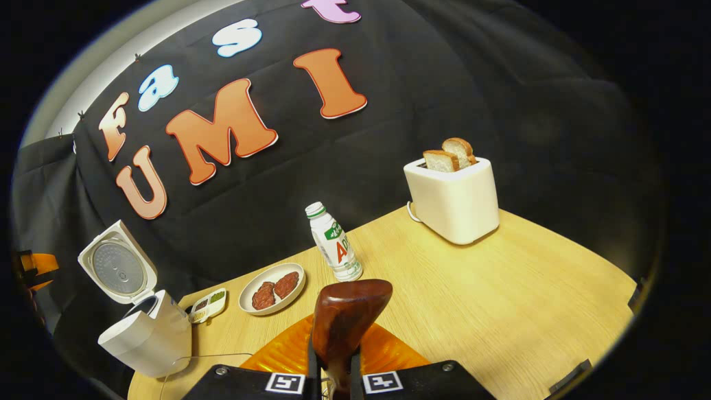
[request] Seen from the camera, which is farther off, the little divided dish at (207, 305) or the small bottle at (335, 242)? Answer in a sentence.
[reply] I'd go with the little divided dish.
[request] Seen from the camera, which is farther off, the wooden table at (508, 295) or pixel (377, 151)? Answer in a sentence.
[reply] I'd go with pixel (377, 151).
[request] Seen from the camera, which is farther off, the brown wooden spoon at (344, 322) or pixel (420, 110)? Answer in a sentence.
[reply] I'd go with pixel (420, 110).
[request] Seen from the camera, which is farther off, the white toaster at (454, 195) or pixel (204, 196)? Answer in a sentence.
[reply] I'd go with pixel (204, 196).
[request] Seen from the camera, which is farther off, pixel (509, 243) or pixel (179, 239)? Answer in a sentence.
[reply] I'd go with pixel (179, 239).
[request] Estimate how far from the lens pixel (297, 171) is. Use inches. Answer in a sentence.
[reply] That's 27.1 inches.
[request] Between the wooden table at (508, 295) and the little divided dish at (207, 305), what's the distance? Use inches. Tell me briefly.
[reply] 30.1 inches or so.
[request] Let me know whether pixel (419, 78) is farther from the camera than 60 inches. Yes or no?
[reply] no
